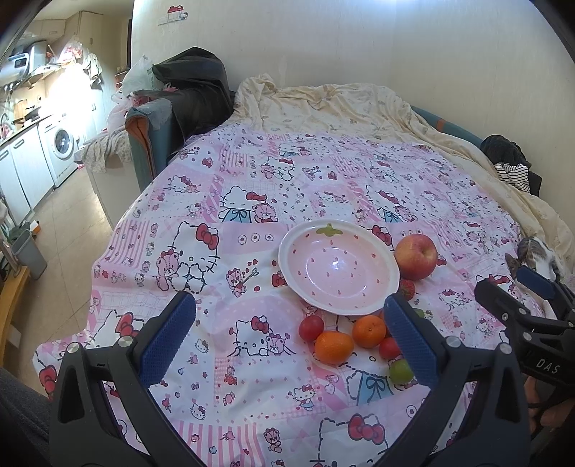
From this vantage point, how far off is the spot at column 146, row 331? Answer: 69 mm.
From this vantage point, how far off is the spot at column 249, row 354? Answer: 215 mm.
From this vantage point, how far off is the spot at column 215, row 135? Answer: 568 mm.
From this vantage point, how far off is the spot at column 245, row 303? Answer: 272 mm.
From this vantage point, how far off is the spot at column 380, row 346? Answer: 226 mm.
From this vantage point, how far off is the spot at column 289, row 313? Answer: 272 mm.
